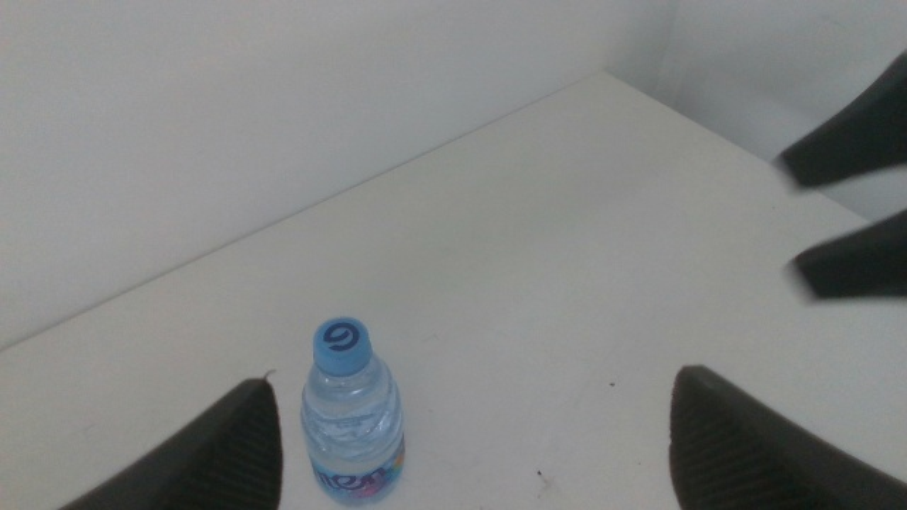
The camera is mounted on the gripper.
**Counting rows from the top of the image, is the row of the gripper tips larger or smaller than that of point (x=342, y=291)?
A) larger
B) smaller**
A) larger

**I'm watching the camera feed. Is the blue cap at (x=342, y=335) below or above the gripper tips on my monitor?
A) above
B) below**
A) above

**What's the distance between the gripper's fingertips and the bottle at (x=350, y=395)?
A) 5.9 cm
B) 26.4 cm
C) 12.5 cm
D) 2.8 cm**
B) 26.4 cm

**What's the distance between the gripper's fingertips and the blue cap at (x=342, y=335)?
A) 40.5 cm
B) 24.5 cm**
B) 24.5 cm

